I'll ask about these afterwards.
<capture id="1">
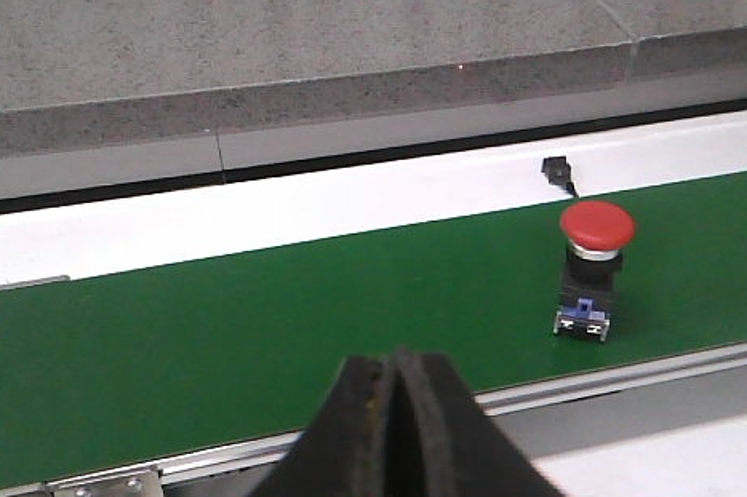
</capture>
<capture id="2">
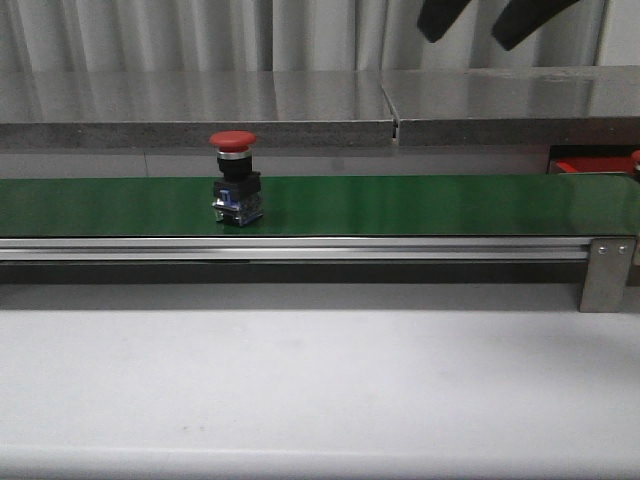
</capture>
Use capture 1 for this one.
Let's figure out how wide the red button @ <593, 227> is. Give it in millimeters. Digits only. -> 38
